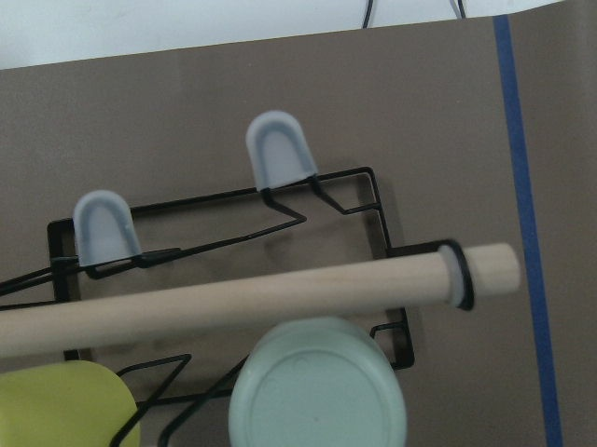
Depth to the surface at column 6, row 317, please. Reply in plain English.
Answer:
The surface at column 6, row 317 appears at a camera distance of 12.6 cm.
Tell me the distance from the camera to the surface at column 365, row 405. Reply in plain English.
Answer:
The picture puts the surface at column 365, row 405 at a depth of 13.9 cm.
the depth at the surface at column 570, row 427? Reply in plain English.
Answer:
The picture puts the surface at column 570, row 427 at a depth of 27.7 cm.
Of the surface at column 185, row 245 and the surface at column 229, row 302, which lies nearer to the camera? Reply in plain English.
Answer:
Weighing the surface at column 185, row 245 against the surface at column 229, row 302 for camera distance, the nearer is the surface at column 229, row 302.
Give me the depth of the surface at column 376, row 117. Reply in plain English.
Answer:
The distance between the lens and the surface at column 376, row 117 is 30.3 cm.
